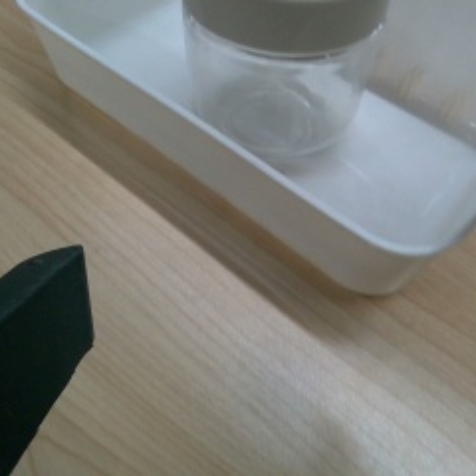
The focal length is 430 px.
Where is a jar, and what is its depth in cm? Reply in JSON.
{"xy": [282, 84], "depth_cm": 16.2}
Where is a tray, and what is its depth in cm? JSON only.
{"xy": [387, 246], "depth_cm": 13.0}
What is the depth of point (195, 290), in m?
0.177
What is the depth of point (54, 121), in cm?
22.4
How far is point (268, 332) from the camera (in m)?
0.168
